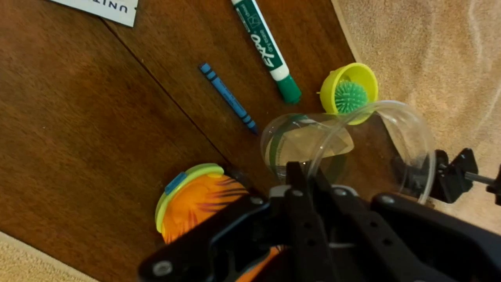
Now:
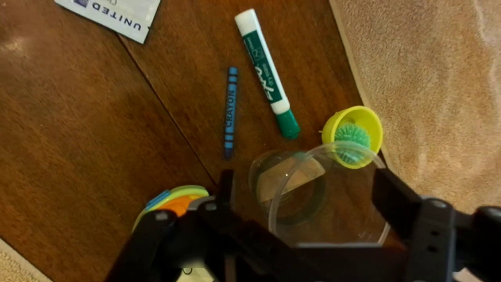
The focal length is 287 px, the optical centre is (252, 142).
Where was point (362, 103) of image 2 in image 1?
[354, 59]
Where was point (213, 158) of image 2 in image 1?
[220, 134]
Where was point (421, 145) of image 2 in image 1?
[411, 92]
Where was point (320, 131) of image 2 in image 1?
[318, 92]
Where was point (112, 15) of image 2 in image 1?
[95, 0]
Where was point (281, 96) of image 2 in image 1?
[281, 61]
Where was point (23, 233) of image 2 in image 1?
[49, 236]
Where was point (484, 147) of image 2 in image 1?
[466, 85]
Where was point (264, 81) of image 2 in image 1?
[263, 48]
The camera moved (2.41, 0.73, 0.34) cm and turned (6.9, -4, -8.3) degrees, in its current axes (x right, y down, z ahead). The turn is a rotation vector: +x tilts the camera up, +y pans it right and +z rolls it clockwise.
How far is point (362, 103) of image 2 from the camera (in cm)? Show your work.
Same point in image 1: (354, 59)
Lens distortion: small
With the camera's turn undone = (354, 59) rotated by (-6.9, 4, 8.3) degrees = (383, 110)
Parallax in x = 383 - 362 = 21 px
Pixels from centre = 383 - 252 = 131 px
Depth = (focal length · move right - pixels from centre · move ahead) / parallax = (287 · 2.41 - 131 · 0.34) / 21 = (691.67 - 44.54) / 21 = 647.13 / 21 = 30.8 cm
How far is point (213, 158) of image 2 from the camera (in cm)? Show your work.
Same point in image 1: (220, 134)
Lens distortion: small
With the camera's turn undone = (220, 134) rotated by (-6.9, 4, 8.3) degrees = (239, 165)
Parallax in x = 239 - 213 = 26 px
Pixels from centre = 239 - 252 = -13 px
Depth = (focal length · move right - pixels from centre · move ahead) / parallax = (287 · 2.41 - (-13) · 0.34) / 26 = (691.67 - (-4.42)) / 26 = 696.09 / 26 = 26.8 cm
